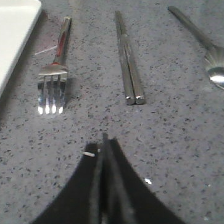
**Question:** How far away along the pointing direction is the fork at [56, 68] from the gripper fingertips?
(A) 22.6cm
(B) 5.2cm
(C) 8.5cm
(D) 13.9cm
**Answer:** (D)

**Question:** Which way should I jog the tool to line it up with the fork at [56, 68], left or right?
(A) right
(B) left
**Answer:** (B)

